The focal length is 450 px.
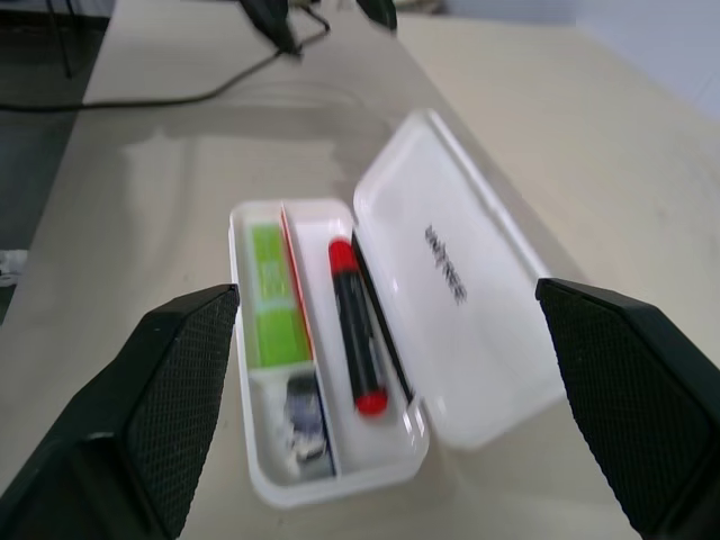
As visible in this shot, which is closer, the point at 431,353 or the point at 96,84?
the point at 431,353

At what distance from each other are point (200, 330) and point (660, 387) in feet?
0.242

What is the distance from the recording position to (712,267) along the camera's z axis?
386 mm

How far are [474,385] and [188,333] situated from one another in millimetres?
172

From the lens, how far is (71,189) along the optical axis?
1.090 ft

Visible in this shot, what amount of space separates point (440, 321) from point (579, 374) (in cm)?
16.1

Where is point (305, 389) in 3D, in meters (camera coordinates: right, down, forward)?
(-0.025, 0.064, 0.232)

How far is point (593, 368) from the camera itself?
0.079 m

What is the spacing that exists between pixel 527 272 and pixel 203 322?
16.0 cm

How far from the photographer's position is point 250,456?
0.212 m

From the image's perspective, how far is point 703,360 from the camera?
0.210ft

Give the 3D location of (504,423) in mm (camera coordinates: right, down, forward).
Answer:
(67, 69, 195)

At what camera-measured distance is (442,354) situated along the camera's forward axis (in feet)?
0.781

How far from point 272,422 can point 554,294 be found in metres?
0.171

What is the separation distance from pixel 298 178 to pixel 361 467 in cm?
24.7

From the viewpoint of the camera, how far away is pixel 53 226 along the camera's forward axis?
11.96 inches

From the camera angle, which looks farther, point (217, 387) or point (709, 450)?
point (217, 387)

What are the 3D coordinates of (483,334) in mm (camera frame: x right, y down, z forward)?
(63, 33, 217)

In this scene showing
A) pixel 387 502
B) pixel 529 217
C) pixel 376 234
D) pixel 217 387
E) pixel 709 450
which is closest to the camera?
pixel 709 450

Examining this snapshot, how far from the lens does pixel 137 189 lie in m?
0.341

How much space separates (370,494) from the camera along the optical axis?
0.207m

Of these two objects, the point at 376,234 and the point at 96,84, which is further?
the point at 96,84

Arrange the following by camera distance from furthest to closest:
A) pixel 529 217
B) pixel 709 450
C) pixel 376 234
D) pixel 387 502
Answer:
pixel 529 217
pixel 376 234
pixel 387 502
pixel 709 450
